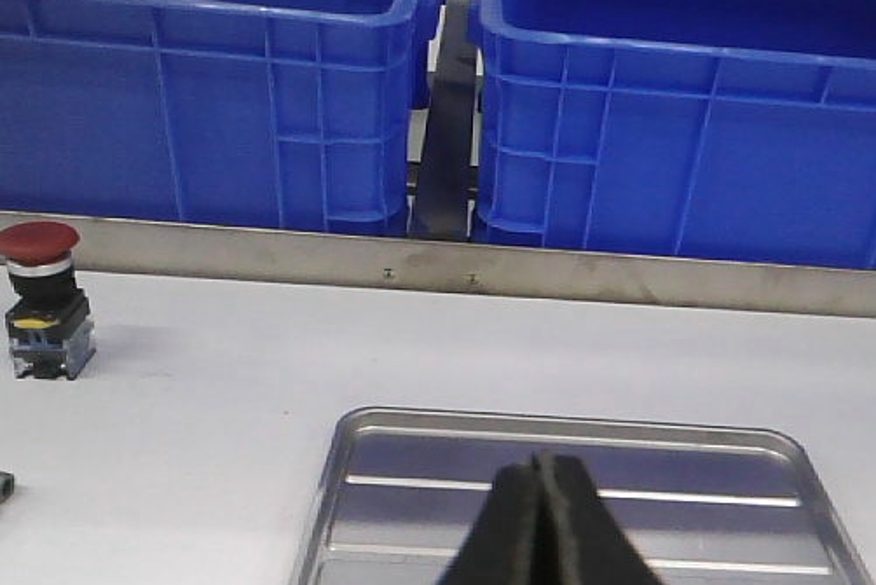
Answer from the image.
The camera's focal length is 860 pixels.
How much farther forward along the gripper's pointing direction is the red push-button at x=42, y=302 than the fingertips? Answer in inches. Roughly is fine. 12 in
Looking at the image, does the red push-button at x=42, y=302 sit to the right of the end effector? no
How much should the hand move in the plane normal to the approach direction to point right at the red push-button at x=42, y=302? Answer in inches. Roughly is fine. 10 in to the left, then 4 in down
